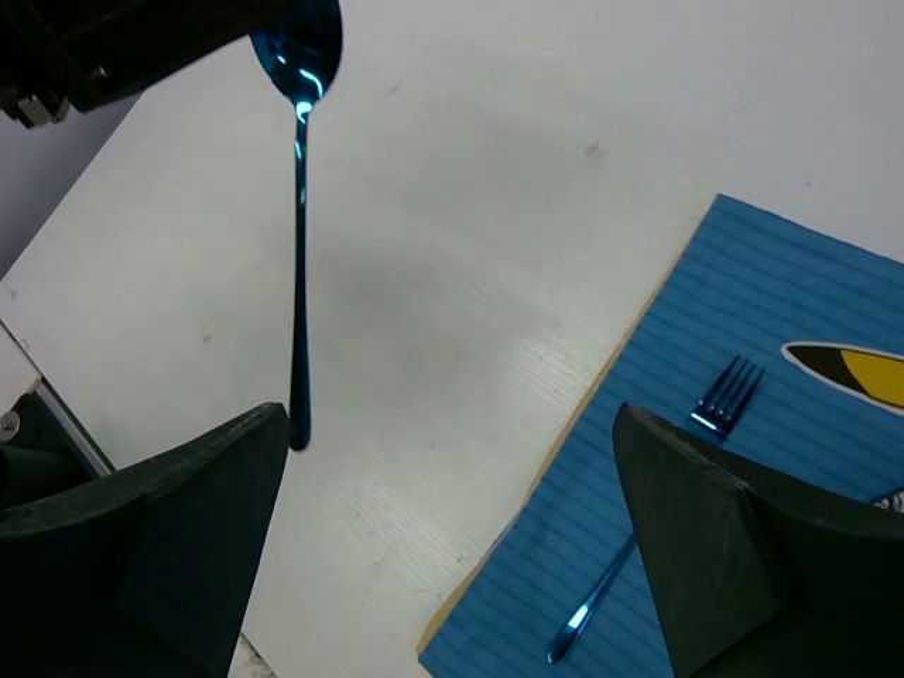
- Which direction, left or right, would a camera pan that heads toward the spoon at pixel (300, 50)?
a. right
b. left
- b. left
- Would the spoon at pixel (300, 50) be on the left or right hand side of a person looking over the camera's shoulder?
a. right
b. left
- b. left
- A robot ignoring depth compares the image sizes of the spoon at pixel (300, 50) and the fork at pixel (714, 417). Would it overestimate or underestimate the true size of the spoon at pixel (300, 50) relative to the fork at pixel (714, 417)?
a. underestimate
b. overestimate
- b. overestimate
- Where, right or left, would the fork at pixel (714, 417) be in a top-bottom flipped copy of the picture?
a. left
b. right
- b. right
